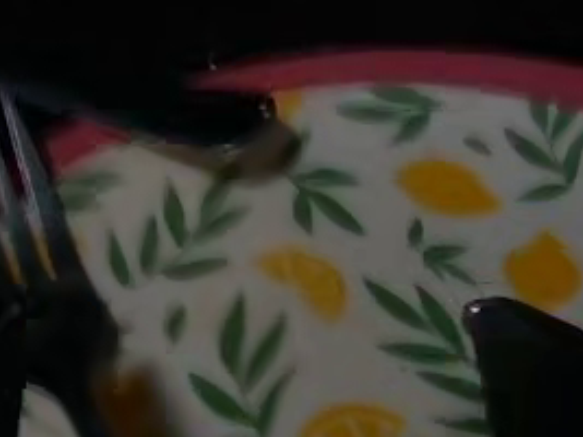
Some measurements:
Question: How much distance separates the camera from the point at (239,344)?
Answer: roughly 14.7cm

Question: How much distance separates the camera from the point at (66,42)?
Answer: roughly 21.4cm

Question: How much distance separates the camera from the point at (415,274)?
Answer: roughly 15.9cm

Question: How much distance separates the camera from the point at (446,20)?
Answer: roughly 22.6cm

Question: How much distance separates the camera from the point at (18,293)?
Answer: roughly 14.9cm

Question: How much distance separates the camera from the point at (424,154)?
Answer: roughly 17.5cm

